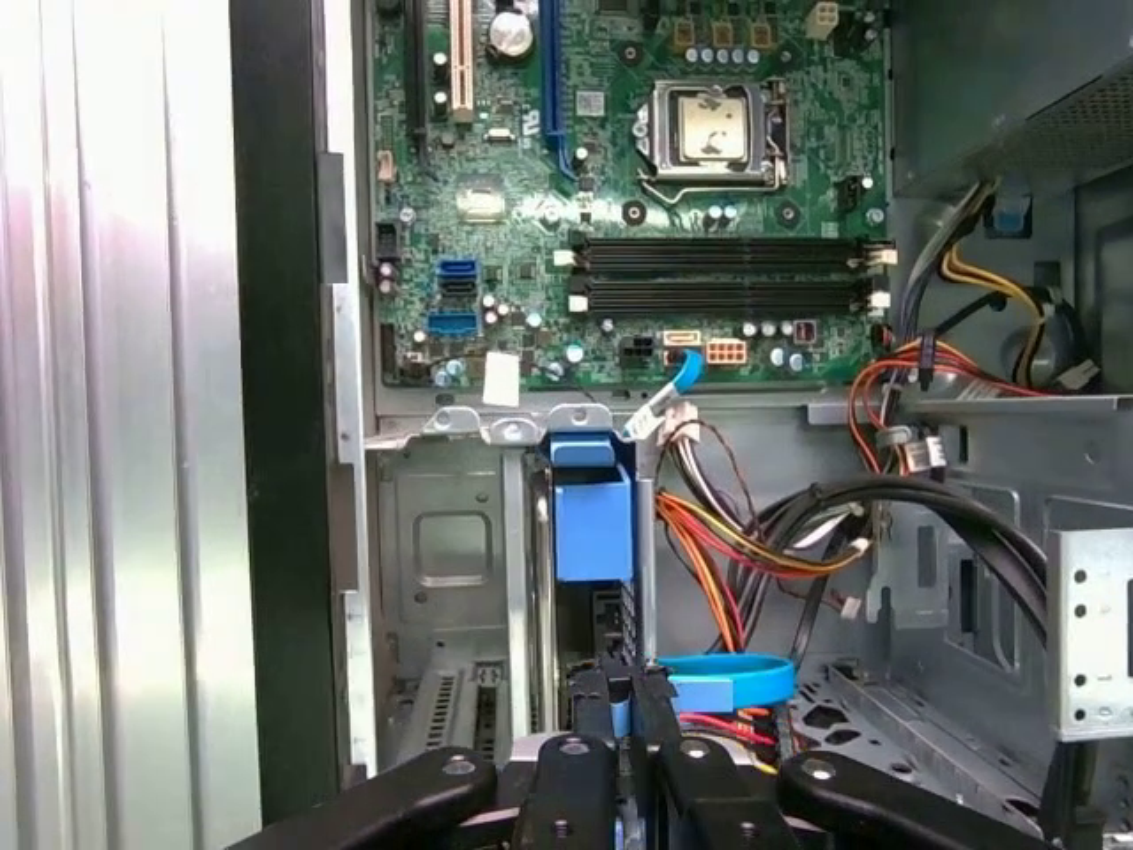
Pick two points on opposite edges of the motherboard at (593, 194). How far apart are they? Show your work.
Physical size ≈ 24.9 cm
Opposite edges: (374, 194), (886, 194)
Apparent size = 886 - 374 = 512 px
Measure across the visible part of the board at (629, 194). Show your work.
Physical size ≈ 24.8 cm
Opposite edges: (374, 194), (884, 194)
Apparent size = 884 - 374 = 510 px
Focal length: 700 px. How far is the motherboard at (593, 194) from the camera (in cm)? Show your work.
Distance from the camera = focal length × physical size / apparent size = 700 × 24.9 / 512 = 34.0 cm
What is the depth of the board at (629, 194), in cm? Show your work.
Distance from the camera = focal length × physical size / apparent size = 700 × 24.8 / 510 = 34.0 cm
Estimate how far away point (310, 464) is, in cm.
16.9
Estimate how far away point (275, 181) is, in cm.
16.7
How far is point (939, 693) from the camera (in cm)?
31.5
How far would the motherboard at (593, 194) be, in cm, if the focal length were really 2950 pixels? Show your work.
Distance from the camera = focal length × physical size / apparent size = 2950 × 24.9 / 512 = 143.5 cm
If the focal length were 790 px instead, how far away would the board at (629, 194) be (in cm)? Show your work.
Distance from the camera = focal length × physical size / apparent size = 790 × 24.8 / 510 = 38.4 cm
